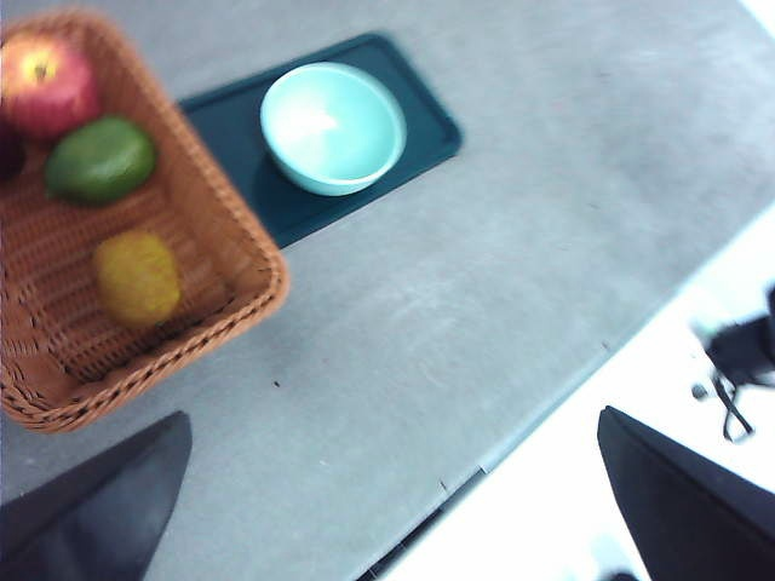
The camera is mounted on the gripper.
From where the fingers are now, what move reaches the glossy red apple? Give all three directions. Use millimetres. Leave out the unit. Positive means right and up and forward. [-249, +72, +312]
